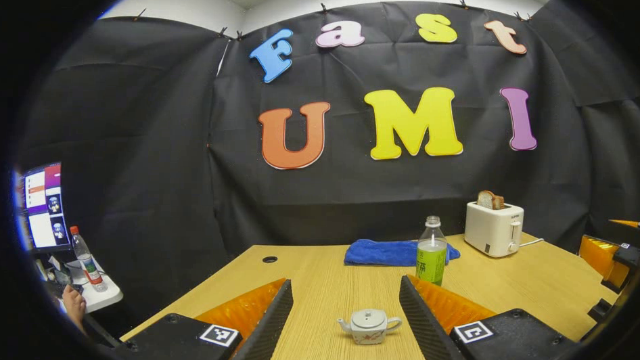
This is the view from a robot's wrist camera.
Question: Distance from the blue cloth at (383, 250) to the bottle at (431, 261)?
Answer: Estimated: 27.5 centimetres.

Question: Please report the distance between the lens and the spot at (390, 204).
Answer: Maybe 68.3 centimetres.

Question: How much distance separates the camera from the spot at (410, 122)?
Answer: That's 67.5 centimetres.

Question: I need the actual distance from the spot at (390, 204) to the teapot at (369, 325), not the on-screen one.
Answer: Approximately 50.4 centimetres.

